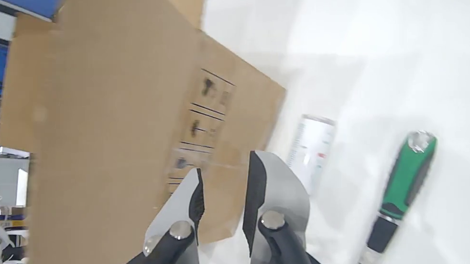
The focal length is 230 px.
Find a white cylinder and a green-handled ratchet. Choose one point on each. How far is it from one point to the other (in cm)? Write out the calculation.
White cylinder: at (313, 145), depth ≈ 26.3 cm
Green-handled ratchet: at (405, 174), depth ≈ 21.1 cm
Gap across the image ≈ 7.6 cm
Depth gap = 26.3 - 21.1 = 5.2 cm
Distance = √(gap across the image² + depth gap²) = √(7.6² + 5.2²) = 9.2 cm
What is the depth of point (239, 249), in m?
0.365
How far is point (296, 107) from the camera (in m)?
0.313
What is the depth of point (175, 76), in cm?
18.2
